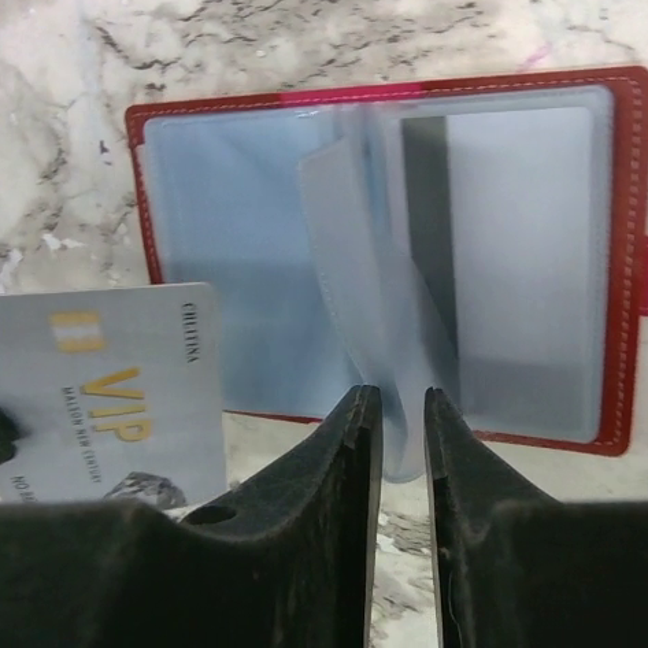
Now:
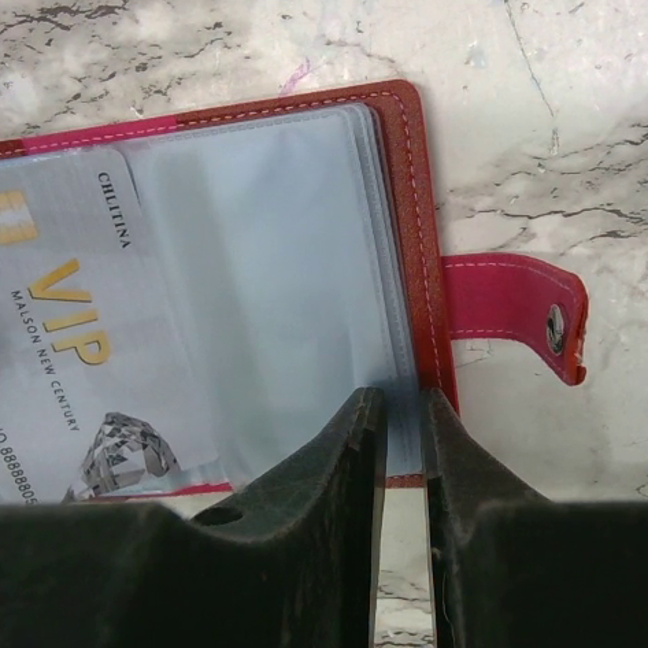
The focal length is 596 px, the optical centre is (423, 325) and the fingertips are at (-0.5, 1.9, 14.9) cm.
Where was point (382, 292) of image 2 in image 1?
[586, 263]
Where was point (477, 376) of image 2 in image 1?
out of view
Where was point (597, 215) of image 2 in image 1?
out of view
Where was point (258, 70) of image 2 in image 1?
[500, 48]
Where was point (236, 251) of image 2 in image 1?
[457, 210]
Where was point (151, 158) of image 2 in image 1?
[398, 120]
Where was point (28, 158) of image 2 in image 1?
[282, 110]
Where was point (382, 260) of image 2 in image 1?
[592, 234]
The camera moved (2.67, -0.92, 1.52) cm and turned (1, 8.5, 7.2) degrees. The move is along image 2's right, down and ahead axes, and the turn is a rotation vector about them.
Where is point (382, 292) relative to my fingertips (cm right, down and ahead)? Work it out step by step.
Match in image 1: (586, 263)
Lens distortion: small
With the camera's turn undone = (586, 263) rotated by (-1, -8.5, -7.2) degrees = (486, 261)
Shift in x = 486 − 382 = 104 px
Pixels from centre = 486 − 423 = 63 px
Depth = (focal length × move right − pixels from centre × move ahead) / shift = (596 × 2.67 − 63 × 1.52) / 104 = (1591.32 − 95.76) / 104 = 1495.56 / 104 = 14.4 cm
Right of the camera = (x − centre x) × depth / focal length = (382 − 423) × 14.4 / 596 = -1.0 cm
Down from the camera = (y − centre y) × depth / focal length = (292 − 325) × 14.4 / 596 = -0.8 cm
From the fingertips = (right, down, depth) − fingertips = (-1.0, -0.8, 14.4) − (-0.5, 1.9, 14.9) = (-0.5, -2.7, -0.5) cm
Is that point where the fingertips would close? no
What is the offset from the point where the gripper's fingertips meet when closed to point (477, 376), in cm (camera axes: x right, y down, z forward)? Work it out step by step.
Match in image 1: out of view, so can't triangulate
Depth by eye ≈ 15.4 cm
Right of the camera = (x − centre x) × depth / focal length = (477 − 423) × 15.4 / 596 = 1.4 cm
Down from the camera = (y − centre y) × depth / focal length = (376 − 325) × 15.4 / 596 = 1.3 cm
From the fingertips = (right, down, depth) − fingertips = (1.4, 1.3, 15.4) − (-0.5, 1.9, 14.9) = (1.9, -0.6, 0.5) cm
Is that point where the fingertips would close? maybe
